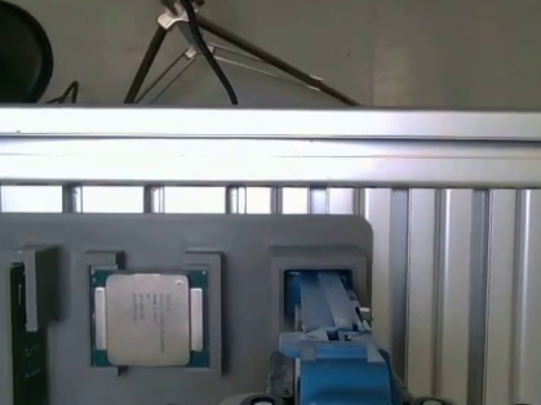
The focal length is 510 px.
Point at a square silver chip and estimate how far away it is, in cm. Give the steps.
Position in the image: (147, 305)
Edges: (147, 274), (147, 365)
Size in the image = 365 - 274 = 91 px
True size ≈ 4.2 cm
Distance = focal length · true size / size in the image = 510 · 4.2 / 91 = 23.5 cm
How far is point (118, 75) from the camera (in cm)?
107.3
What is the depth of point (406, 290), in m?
0.255
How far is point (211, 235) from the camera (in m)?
0.244
